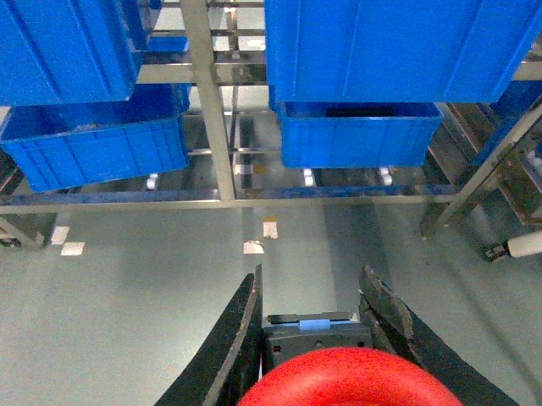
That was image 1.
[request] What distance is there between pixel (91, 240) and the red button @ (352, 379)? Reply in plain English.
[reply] Estimated: 125.9 centimetres.
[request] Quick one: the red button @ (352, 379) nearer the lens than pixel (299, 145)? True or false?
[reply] True.
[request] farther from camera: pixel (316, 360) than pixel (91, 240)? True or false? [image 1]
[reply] False.
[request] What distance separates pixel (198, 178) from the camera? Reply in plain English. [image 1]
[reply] About 128.8 centimetres from the camera.
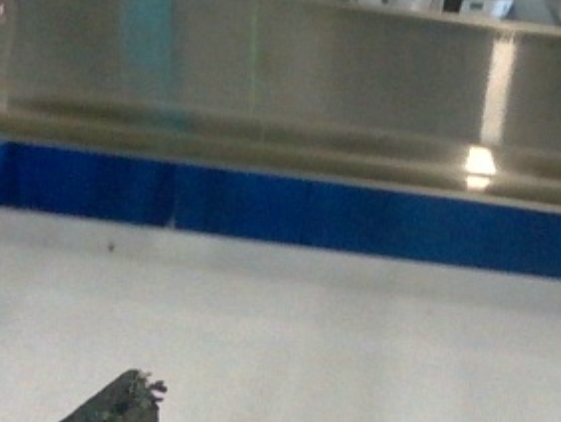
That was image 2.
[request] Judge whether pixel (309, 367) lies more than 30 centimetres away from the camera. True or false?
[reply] True.
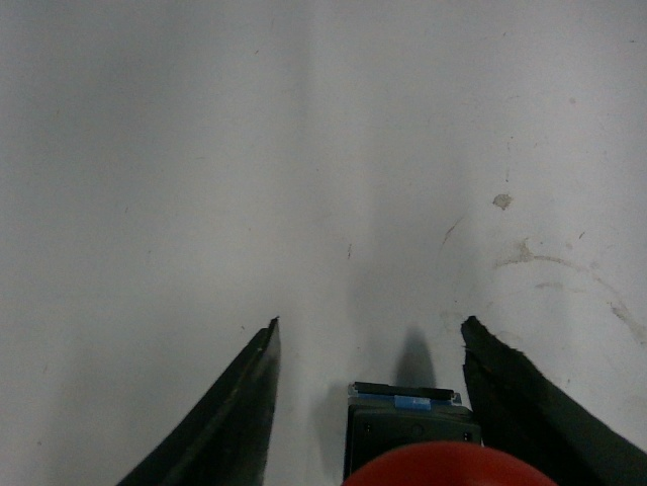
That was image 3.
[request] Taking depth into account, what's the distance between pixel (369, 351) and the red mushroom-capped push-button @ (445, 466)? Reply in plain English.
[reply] Approximately 5.4 centimetres.
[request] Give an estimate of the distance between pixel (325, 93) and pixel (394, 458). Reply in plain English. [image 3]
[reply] Close to 11.1 centimetres.
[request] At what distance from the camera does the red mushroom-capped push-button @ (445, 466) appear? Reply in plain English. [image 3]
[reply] About 6.2 centimetres from the camera.
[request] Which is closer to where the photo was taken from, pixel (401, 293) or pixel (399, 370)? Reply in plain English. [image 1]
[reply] That's pixel (399, 370).
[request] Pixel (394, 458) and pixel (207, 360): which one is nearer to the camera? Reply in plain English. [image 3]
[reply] Pixel (394, 458) is nearer.
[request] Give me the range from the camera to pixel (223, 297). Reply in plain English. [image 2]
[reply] That's 48.3 centimetres.
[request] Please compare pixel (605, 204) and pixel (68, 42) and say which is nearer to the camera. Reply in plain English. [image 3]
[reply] That's pixel (605, 204).
